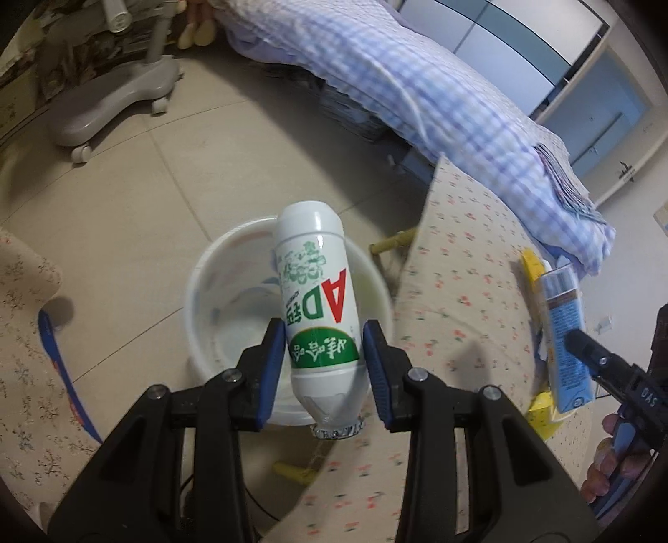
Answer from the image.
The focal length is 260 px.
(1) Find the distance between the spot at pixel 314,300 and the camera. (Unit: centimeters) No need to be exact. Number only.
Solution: 11
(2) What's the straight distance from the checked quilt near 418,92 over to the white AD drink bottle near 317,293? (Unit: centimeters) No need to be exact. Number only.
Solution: 58
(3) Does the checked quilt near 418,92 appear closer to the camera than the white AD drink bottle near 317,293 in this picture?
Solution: no
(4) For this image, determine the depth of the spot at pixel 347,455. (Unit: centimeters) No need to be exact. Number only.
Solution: 17
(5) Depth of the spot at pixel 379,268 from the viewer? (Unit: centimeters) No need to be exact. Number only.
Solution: 65
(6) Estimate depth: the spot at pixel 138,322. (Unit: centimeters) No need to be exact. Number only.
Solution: 40
